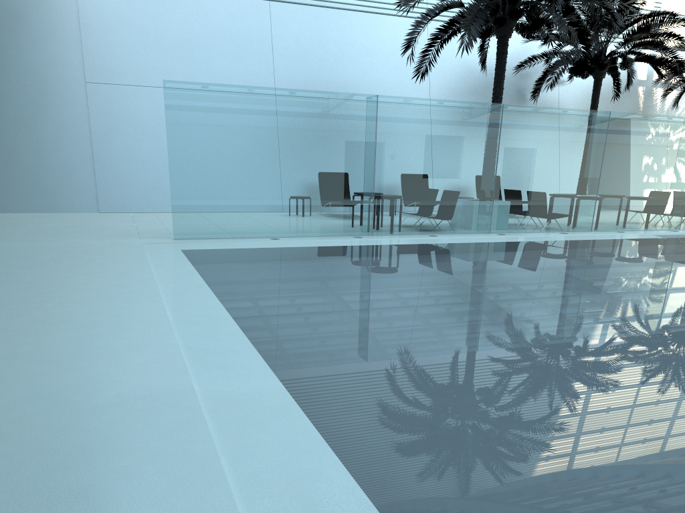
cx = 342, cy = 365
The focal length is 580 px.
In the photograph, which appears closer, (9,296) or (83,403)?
(83,403)

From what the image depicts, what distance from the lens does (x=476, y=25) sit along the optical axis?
37.6ft

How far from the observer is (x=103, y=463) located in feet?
9.17

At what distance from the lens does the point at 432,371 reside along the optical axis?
429cm

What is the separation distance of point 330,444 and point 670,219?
14.8 meters

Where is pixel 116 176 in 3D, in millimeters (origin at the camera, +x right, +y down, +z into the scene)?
(-5993, -5021, 15482)

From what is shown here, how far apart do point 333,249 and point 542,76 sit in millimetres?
13412

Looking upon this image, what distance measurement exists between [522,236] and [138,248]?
803 centimetres

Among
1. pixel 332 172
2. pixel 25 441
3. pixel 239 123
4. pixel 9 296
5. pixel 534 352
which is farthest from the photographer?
pixel 332 172

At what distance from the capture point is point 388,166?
11.6 meters

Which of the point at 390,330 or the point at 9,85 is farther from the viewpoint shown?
the point at 9,85

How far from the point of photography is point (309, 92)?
1066 centimetres

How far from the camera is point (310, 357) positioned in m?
4.55

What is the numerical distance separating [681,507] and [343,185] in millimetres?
9842

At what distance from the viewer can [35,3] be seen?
14475 millimetres

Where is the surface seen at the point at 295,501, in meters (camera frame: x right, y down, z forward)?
(-0.21, 0.60, 2.57)

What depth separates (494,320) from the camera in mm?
5784

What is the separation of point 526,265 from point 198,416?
7097 mm

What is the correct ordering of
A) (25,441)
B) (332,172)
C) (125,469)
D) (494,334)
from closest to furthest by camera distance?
1. (125,469)
2. (25,441)
3. (494,334)
4. (332,172)

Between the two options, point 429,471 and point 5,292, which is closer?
point 429,471

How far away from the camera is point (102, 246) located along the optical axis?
9.58 metres

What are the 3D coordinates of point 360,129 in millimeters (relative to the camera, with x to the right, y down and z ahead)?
(340, -4528, 11192)

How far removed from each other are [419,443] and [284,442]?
28.8 inches
